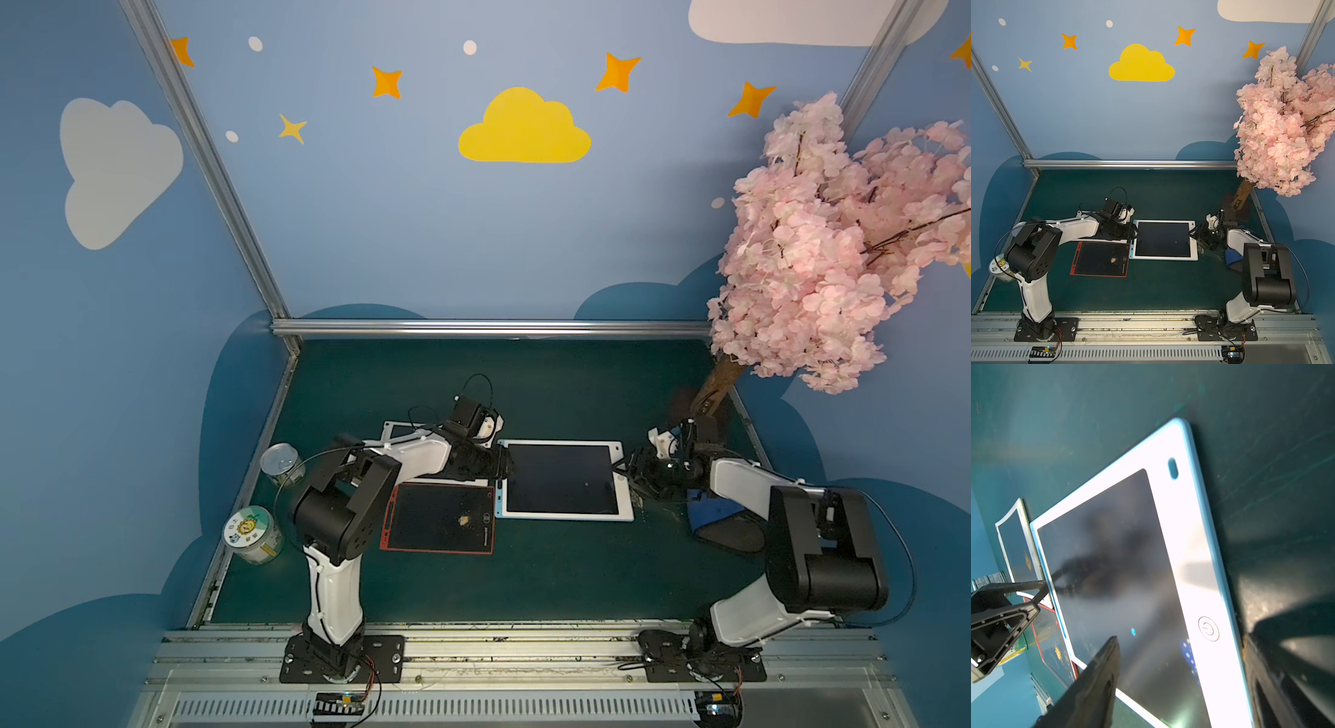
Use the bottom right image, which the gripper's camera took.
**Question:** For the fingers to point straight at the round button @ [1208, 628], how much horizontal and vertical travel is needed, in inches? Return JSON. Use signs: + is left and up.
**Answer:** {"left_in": -0.6, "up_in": 0.0}

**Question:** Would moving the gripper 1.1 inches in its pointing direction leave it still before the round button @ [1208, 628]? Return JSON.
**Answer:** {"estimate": false}

